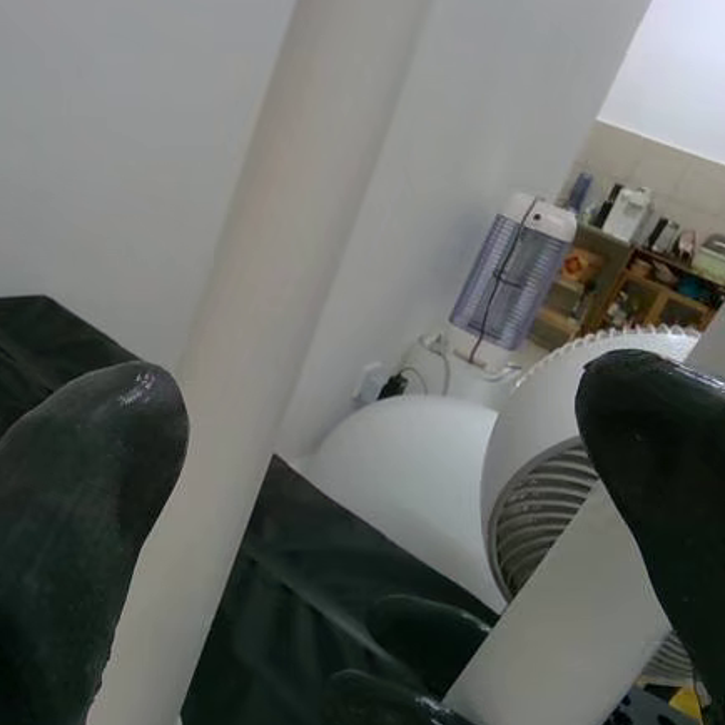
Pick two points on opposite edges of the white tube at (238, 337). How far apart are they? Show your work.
Actual span: about 3.3 cm
Edges: (194, 323), (303, 359)
Apparent span = sqrt((303 - 194)^2 + (359 - 323)^2) = 115 px
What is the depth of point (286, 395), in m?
0.199
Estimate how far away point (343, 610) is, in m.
0.422
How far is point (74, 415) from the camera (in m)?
0.075
